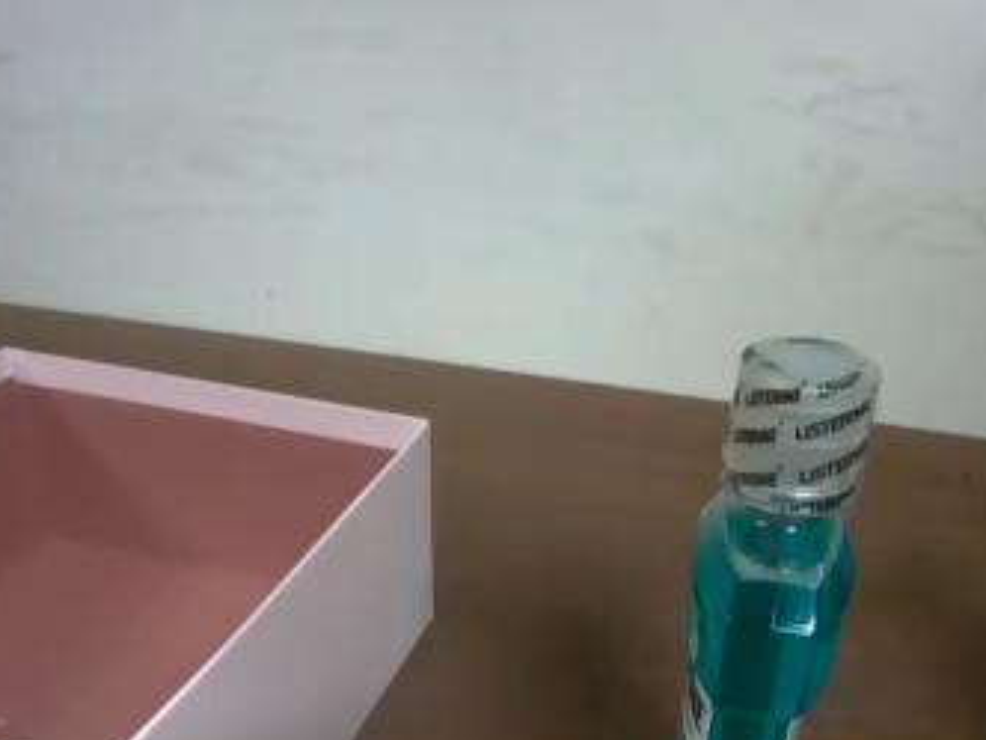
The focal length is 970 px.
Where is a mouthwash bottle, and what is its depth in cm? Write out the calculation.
Location: (773, 575)
Opposite edges: (688, 642), (832, 665)
Apparent size = sqrt((832 - 688)^2 + (665 - 642)^2) = 146 px
True size: about 3.3 cm
Distance from the camera = focal length * true size / apparent size = 970 * 3.3 / 146 = 21.9 cm
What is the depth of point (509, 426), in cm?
57.9
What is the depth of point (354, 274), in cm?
64.4
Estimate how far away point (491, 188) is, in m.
0.597
